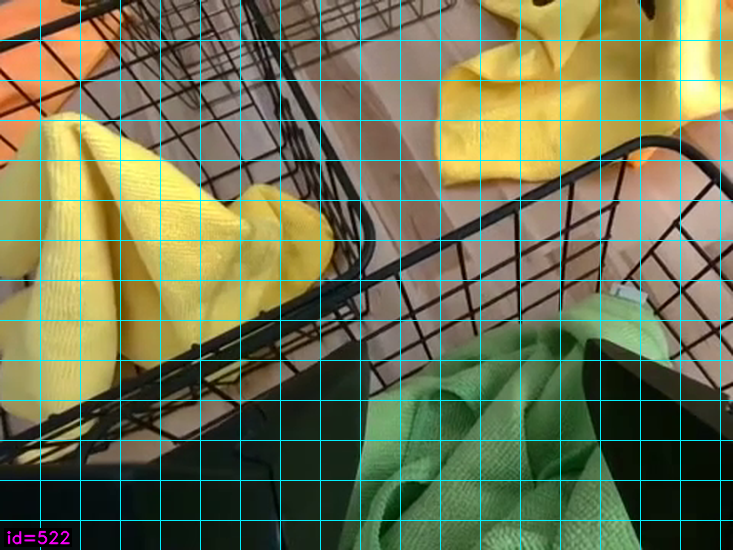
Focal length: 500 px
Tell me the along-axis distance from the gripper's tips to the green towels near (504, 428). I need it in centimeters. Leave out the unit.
7.0
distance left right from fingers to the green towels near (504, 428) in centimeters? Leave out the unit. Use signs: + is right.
1.6
